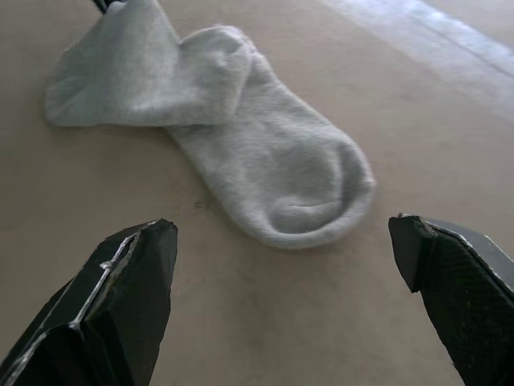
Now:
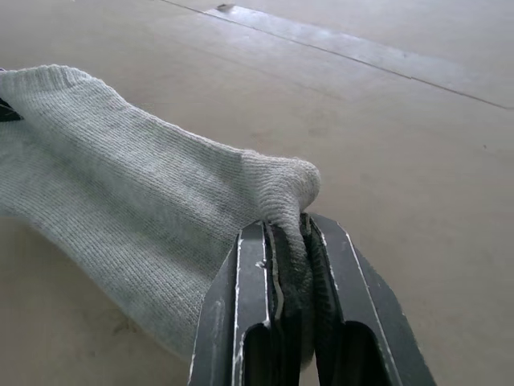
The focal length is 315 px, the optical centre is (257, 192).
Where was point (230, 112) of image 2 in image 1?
[332, 60]
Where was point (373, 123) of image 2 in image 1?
[463, 105]
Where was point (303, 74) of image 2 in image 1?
[408, 46]
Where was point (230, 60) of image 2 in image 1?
[341, 16]
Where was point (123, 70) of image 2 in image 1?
out of view
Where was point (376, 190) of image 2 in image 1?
[451, 160]
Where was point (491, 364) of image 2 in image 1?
out of view
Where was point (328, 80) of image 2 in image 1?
[430, 57]
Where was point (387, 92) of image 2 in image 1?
[484, 82]
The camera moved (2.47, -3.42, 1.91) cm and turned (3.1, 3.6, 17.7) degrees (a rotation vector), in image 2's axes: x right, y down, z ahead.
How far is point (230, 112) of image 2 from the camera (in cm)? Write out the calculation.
In image 1: (332, 60)
Lens distortion: small
With the camera's turn undone = (332, 60) rotated by (-3.1, -3.6, -17.7) degrees = (271, 67)
Parallax in y = 67 − 112 = -45 px
Pixels from centre = 67 − 192 = -125 px
Depth = (focal length × move down − pixels from centre × move ahead) / parallax = (315 × (-3.42) − (-125) × 1.91) / (-45) = (-1077.3 − (-238.75)) / (-45) = -838.55 / (-45) = 18.6 cm
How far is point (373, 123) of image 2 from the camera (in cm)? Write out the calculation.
In image 1: (463, 105)
Lens distortion: small
With the camera's turn undone = (463, 105) rotated by (-3.1, -3.6, -17.7) degrees = (402, 73)
Parallax in y = 73 − 123 = -50 px
Pixels from centre = 73 − 192 = -119 px
Depth = (focal length × move down − pixels from centre × move ahead) / parallax = (315 × (-3.42) − (-119) × 1.91) / (-50) = (-1077.3 − (-227.29)) / (-50) = -850.01 / (-50) = 17.0 cm
